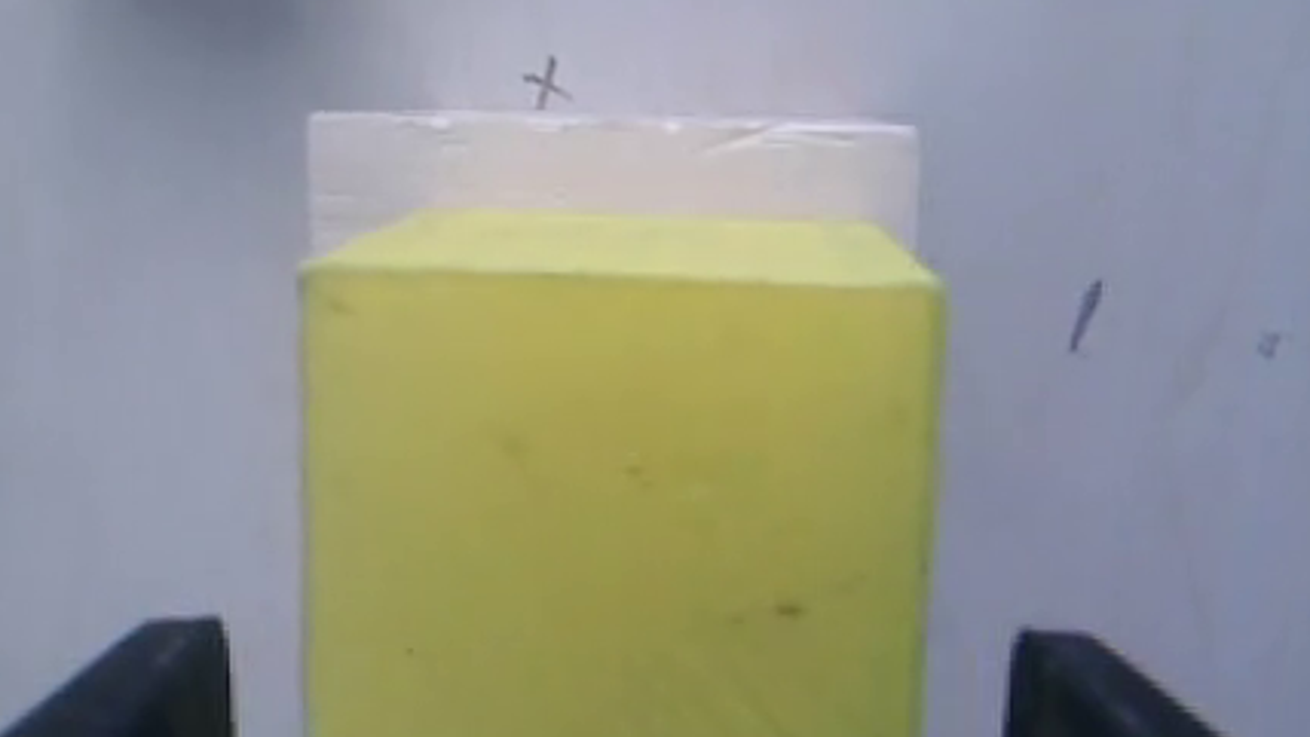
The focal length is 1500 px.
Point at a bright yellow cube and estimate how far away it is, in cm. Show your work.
Location: (625, 451)
Edge pixels: (308, 536), (929, 556)
Size in pixels = sqrt((929 - 308)^2 + (556 - 536)^2) = 621 px
Actual size: about 5.8 cm
Distance = focal length * actual size / size in pixels = 1500 * 5.8 / 621 = 14.0 cm
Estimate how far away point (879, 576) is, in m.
0.140
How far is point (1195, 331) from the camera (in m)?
0.272
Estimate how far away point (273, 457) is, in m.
0.289
